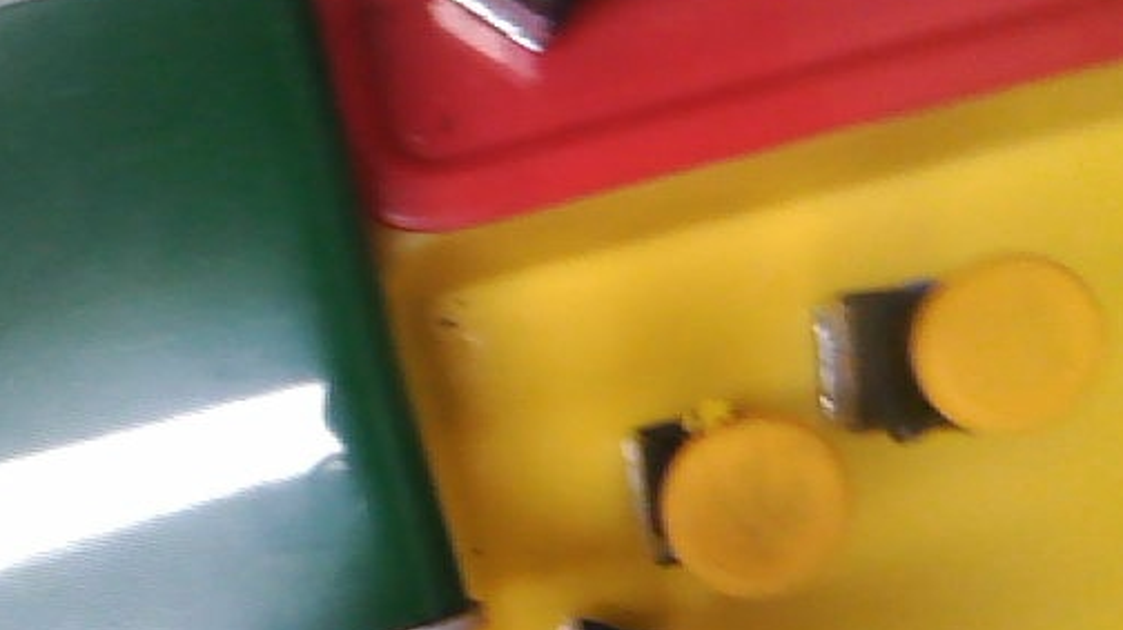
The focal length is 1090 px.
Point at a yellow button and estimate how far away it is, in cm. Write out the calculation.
Pixel: (1008, 332)
Edges: (916, 375), (1100, 314)
Apparent size = √((1100 - 916)² + (375 - 314)²) = 194 px
Actual size ≈ 3.9 cm
Distance from the camera = focal length × actual size / apparent size = 1090 × 3.9 / 194 = 21.9 cm
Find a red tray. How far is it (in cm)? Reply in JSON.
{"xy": [687, 63], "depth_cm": 29.3}
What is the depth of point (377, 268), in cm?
23.2
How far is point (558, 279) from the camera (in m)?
0.294
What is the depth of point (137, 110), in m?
0.223
